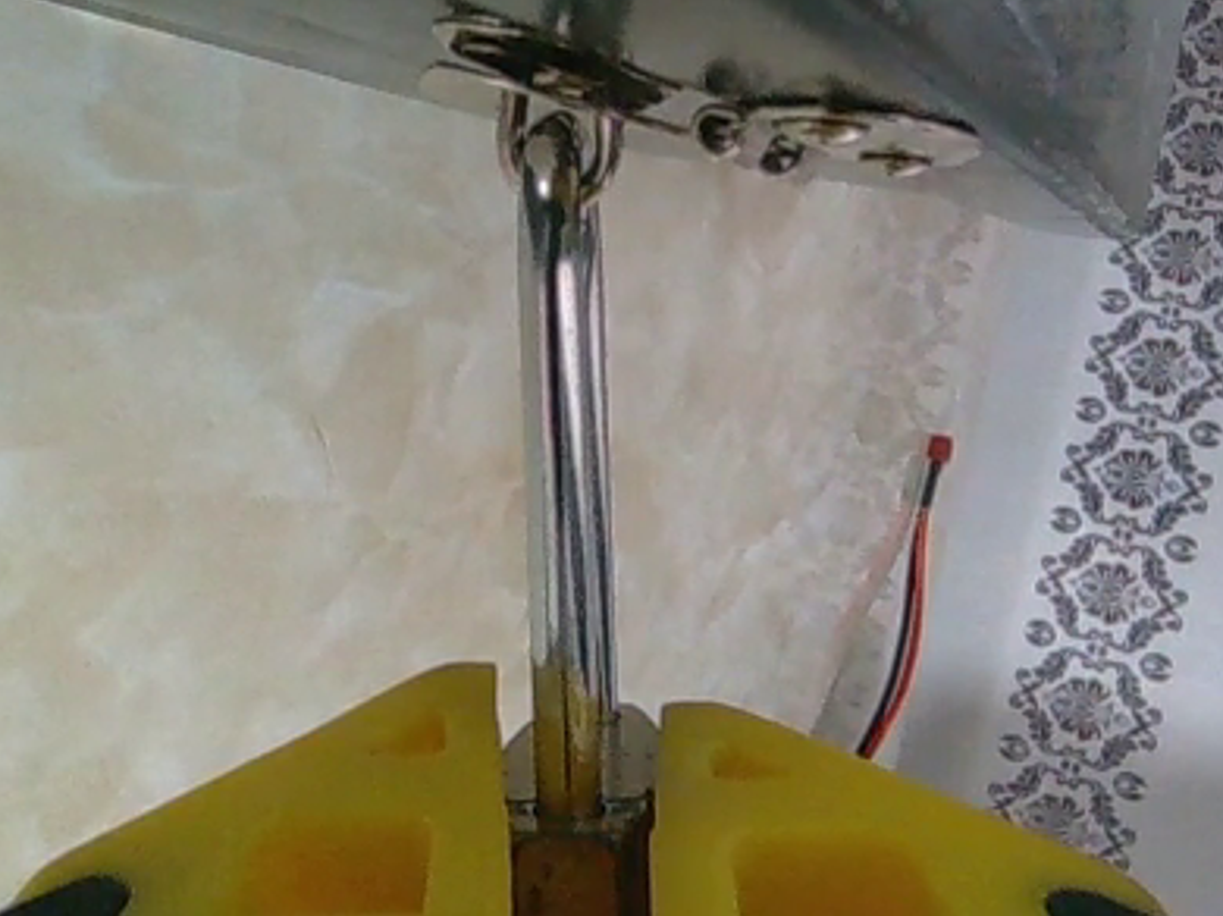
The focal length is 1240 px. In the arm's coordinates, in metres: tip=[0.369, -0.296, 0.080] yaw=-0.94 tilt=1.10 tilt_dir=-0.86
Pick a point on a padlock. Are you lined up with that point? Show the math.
Padlock: at (569, 898)
Spot straight below the gripper: (15, 539)
Gap right in the image ~ -0.018 m (measured in the arm's xy plane; from this camera angle, the point appears right of the landing spot)
Gap up in the image ~ 0.007 m (measured in the arm's xy plane; from this camera angle, the point appears below the landing spot)
Image right, in the arm's axes = (cos(yaw), sin(yaw)) = (cos(-0.94), sin(-0.94)) = (0.590, -0.808)
Image up, in the arm's axes = (-sin(yaw), cos(yaw)) = (0.808, 0.590)
Move = gap right * image right + gap up * image up = -0.018 * (0.590, -0.808) + 0.007 * (0.808, 0.590) = (-0.005, 0.019) m
Goal = tip + move = (0.369, -0.296) + (-0.005, 0.019) = (0.364, -0.277) m
Length of the move = sqrt((-0.005)**2 + 0.019**2) = 0.01965 m
Lined up (within 0.02 m)? 0.01965 < 0.02, so yes
